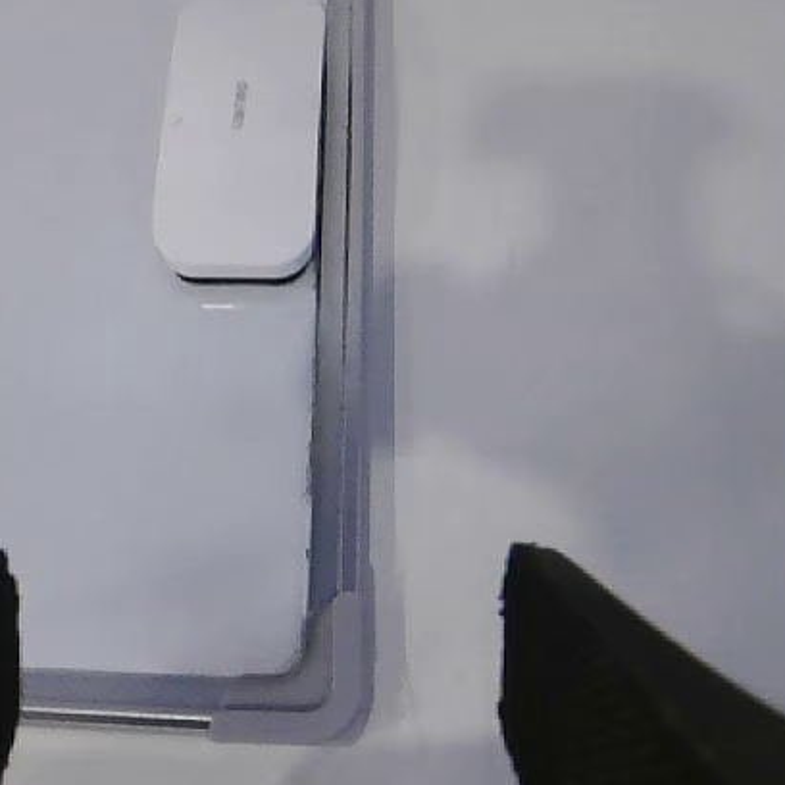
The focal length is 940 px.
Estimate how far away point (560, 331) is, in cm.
36.2
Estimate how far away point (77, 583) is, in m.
0.331
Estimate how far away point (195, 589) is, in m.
0.324
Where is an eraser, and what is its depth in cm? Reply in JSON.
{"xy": [243, 137], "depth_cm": 36.9}
